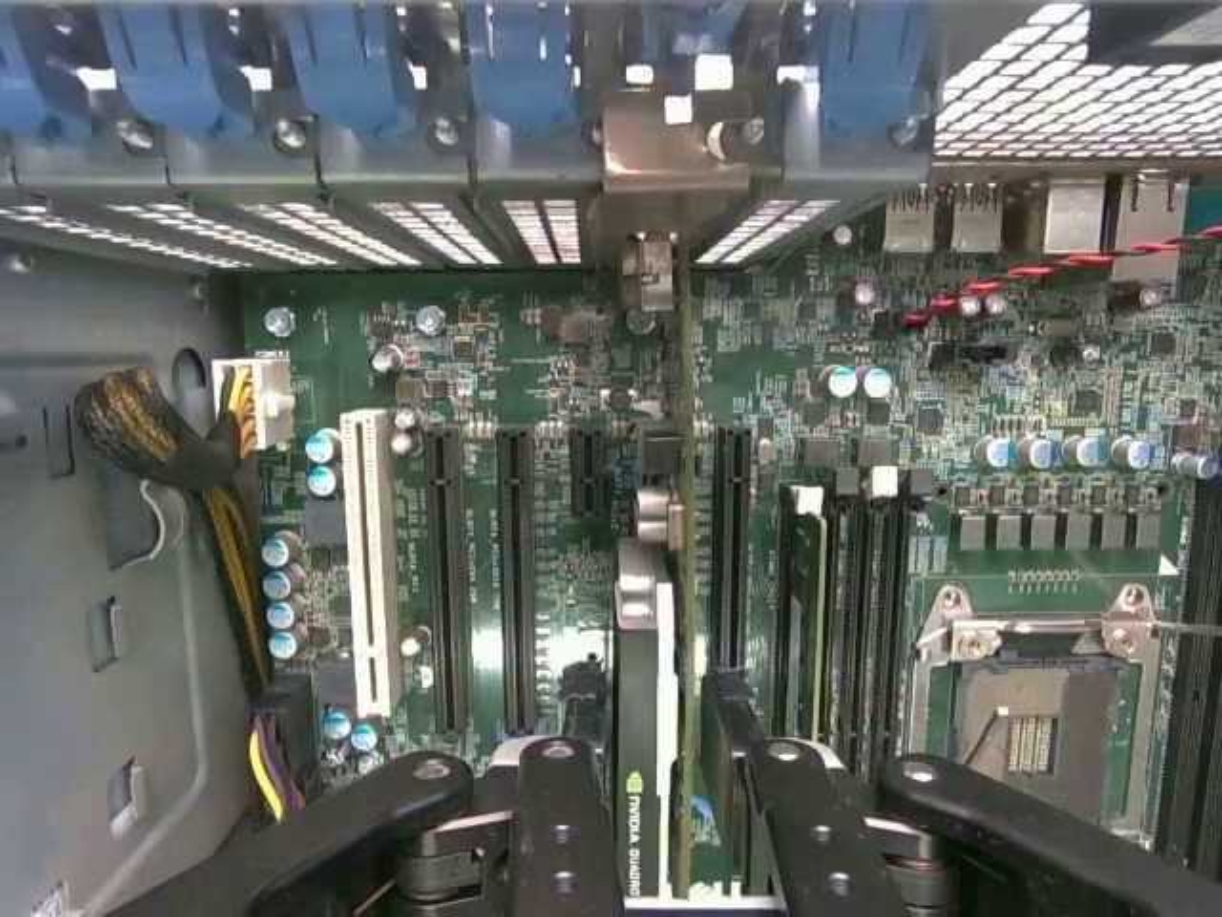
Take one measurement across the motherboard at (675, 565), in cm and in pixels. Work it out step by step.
True size ≈ 27.4 cm
Endpoints: (269, 596), (1192, 526)
Size in pixels = √((1192 - 269)² + (596 - 526)²) = 926 px
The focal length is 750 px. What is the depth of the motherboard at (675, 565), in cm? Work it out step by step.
Depth = focal length × true size / size in pixels = 750 × 27.4 / 926 = 22.2 cm
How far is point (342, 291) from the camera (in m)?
0.209
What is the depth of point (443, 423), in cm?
21.5
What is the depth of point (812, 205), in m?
0.119
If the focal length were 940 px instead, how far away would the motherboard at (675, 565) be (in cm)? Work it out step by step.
Depth = focal length × true size / size in pixels = 940 × 27.4 / 926 = 27.8 cm
